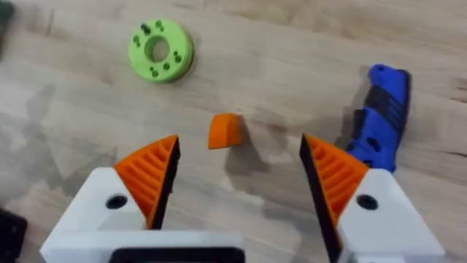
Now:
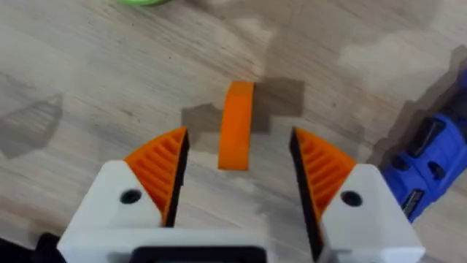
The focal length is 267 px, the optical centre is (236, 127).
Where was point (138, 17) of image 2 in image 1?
[163, 90]
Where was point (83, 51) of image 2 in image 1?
[132, 117]
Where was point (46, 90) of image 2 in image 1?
[108, 147]
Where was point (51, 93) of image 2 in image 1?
[111, 149]
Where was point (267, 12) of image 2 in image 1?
[238, 72]
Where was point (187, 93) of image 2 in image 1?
[197, 131]
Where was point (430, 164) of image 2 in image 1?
[368, 141]
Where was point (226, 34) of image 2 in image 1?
[216, 89]
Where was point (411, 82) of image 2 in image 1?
[343, 93]
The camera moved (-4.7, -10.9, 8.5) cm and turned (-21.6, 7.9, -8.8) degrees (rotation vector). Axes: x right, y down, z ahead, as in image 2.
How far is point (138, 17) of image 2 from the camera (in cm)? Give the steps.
In image 1: (163, 90)
Lens distortion: small
Corrected for the turn = (163, 90) rotated by (21.6, -7.9, 8.8) degrees = (123, -46)
Shift in y = -46 - 17 = -63 px
Pixels from centre = -46 - 127 = -173 px
Depth = (focal length · move down - pixels from centre · move ahead) / shift = (267 · (-10.9) - (-173) · 8.5) / (-63) = (-2910.3 - (-1470.5)) / (-63) = -1439.8 / (-63) = 22.9 cm
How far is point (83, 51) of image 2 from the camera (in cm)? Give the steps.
In image 1: (132, 117)
Lens distortion: small
Corrected for the turn = (132, 117) rotated by (21.6, -7.9, 8.8) degrees = (84, -18)
Shift in y = -18 - 51 = -69 px
Pixels from centre = -18 - 127 = -145 px
Depth = (focal length · move down - pixels from centre · move ahead) / shift = (267 · (-10.9) - (-145) · 8.5) / (-69) = (-2910.3 - (-1232.5)) / (-69) = -1677.8 / (-69) = 24.3 cm
